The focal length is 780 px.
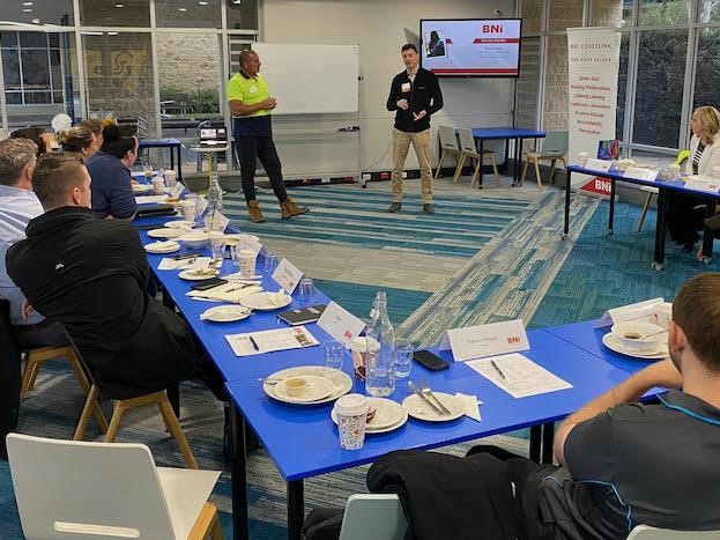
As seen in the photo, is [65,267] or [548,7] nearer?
[65,267]

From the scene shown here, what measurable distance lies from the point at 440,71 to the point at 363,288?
5775 millimetres

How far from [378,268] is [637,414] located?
15.4 ft

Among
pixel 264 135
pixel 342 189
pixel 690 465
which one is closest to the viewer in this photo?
pixel 690 465

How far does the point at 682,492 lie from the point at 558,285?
444cm

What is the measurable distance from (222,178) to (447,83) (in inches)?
133

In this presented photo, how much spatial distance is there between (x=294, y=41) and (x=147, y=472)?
29.2 ft

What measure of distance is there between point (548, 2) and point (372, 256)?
5902 mm

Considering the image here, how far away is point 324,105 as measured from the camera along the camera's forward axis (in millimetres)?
9924

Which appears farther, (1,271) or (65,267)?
(1,271)

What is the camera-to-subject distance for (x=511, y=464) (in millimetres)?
1844

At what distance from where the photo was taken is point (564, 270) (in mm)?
6114

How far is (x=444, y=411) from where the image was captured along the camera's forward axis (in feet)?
6.78

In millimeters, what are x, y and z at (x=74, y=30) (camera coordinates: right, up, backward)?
(-3310, 2774, -9054)

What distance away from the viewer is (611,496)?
1.49 m

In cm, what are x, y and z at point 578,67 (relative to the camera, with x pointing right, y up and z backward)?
(243, 225, -865)

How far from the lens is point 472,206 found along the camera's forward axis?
8.83 m

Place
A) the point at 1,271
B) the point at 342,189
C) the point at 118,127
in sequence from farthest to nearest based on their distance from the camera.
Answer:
the point at 342,189, the point at 118,127, the point at 1,271

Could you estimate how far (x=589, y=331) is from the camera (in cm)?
274

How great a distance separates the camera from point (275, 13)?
32.0 feet

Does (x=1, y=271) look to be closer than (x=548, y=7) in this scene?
Yes

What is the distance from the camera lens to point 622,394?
6.31 ft

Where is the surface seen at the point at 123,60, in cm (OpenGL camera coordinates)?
(-284, 251, -935)
